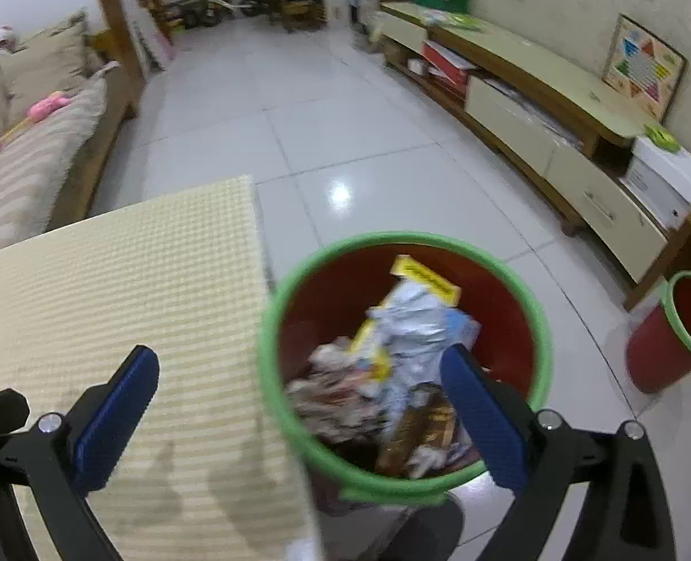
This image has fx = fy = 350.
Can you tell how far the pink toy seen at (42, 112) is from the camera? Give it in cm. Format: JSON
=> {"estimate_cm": 90.3}
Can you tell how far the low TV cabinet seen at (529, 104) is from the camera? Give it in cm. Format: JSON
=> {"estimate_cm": 96.3}
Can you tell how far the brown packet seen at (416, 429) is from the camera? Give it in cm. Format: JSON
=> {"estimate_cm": 27.1}
